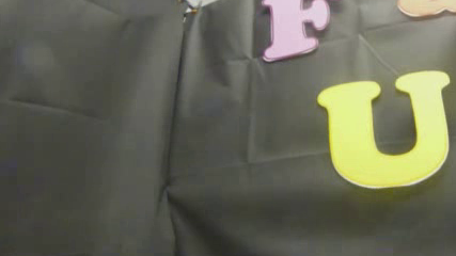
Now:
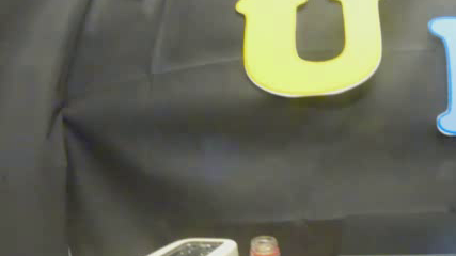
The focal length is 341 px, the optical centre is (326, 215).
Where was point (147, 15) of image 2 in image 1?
[237, 102]
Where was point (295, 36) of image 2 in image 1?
[372, 130]
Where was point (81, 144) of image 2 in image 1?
[187, 222]
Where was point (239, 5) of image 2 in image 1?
[320, 98]
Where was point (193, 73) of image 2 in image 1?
[287, 163]
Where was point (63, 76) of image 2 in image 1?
[165, 158]
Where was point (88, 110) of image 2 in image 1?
[191, 191]
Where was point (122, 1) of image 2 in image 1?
[211, 86]
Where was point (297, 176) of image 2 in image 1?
[383, 255]
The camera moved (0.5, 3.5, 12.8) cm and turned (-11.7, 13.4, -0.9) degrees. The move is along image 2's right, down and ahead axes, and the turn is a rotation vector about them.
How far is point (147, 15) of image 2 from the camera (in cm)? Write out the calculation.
In image 1: (237, 102)
Lens distortion: too large to triangulate
Depth by eye ≈ 67.6 cm
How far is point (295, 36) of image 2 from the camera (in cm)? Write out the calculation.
In image 1: (372, 130)
Lens distortion: too large to triangulate
Depth by eye ≈ 68.0 cm
